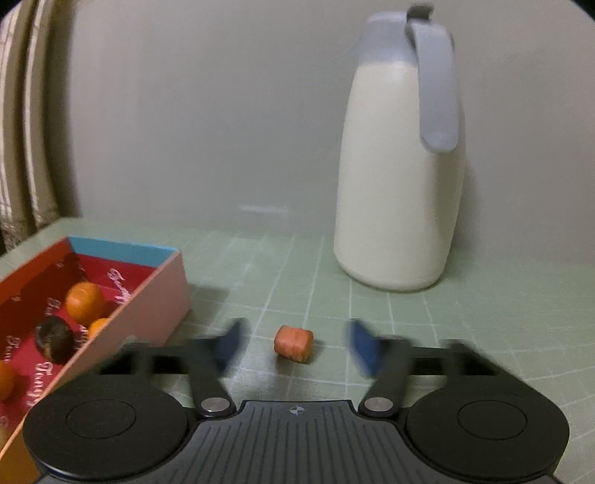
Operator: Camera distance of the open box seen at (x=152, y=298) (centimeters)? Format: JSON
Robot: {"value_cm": 17.3}
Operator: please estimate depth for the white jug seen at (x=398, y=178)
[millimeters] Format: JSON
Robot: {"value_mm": 210}
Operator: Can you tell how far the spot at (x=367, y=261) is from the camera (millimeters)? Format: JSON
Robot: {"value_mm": 258}
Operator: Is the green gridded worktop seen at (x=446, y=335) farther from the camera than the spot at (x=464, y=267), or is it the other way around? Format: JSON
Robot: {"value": "spot at (x=464, y=267)"}
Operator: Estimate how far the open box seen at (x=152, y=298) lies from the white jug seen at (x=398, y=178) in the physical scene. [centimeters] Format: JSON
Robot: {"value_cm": 20.7}
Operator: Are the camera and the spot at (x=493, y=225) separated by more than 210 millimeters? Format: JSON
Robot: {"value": true}
